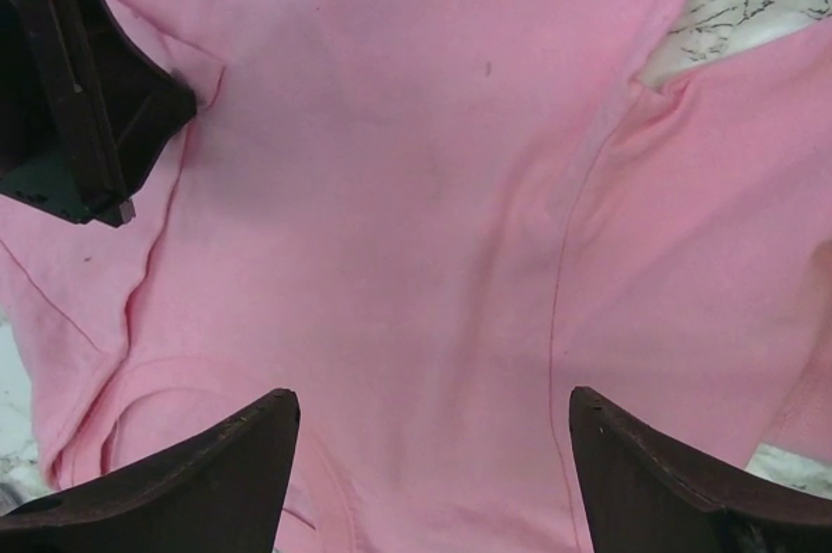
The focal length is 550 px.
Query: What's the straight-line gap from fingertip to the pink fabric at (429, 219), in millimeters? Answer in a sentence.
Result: Measured at the fingertips, my distance to the pink fabric at (429, 219) is 117 mm.
